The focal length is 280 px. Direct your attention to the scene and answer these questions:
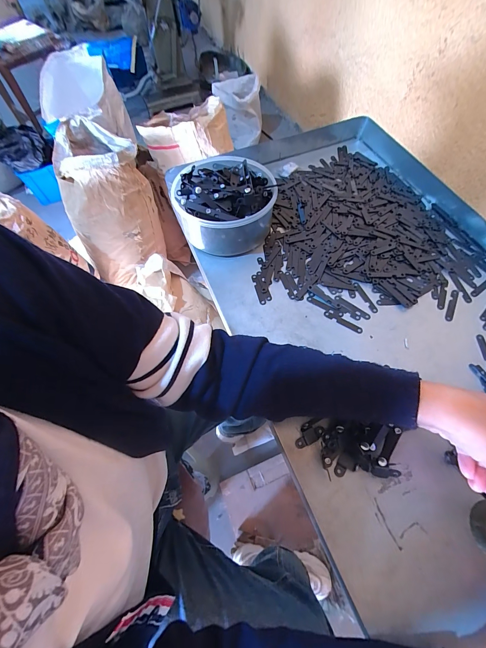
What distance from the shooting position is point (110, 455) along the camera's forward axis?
22.6 centimetres

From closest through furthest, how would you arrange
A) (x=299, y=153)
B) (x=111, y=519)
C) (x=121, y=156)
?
(x=111, y=519)
(x=299, y=153)
(x=121, y=156)

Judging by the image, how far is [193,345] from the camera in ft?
0.85

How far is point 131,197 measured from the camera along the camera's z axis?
1.02 meters

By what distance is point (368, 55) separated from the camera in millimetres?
1330

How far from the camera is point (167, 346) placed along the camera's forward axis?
24.5 cm

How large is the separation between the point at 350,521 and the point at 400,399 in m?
0.13

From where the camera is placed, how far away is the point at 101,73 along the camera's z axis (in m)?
1.21

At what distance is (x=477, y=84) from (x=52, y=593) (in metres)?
1.62

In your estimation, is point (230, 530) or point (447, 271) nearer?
point (447, 271)

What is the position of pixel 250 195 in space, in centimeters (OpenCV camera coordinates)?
(1.0, -17.4, 37.3)

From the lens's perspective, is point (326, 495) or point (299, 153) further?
point (299, 153)

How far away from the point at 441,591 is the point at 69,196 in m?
1.30

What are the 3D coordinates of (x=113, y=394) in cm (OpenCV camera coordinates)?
(-10.4, 5.6, 22.5)

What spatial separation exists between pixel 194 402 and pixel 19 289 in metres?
0.17

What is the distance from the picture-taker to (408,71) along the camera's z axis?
122.4 centimetres

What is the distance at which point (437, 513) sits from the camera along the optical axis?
26.5 centimetres

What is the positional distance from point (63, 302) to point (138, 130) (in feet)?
4.11

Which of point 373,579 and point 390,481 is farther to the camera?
point 390,481

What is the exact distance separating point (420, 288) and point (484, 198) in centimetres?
107.2

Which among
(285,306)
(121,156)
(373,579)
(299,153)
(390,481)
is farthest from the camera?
(121,156)

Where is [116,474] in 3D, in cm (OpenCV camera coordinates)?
(-10.2, 12.1, 22.7)

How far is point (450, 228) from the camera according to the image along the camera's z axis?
43.7 centimetres
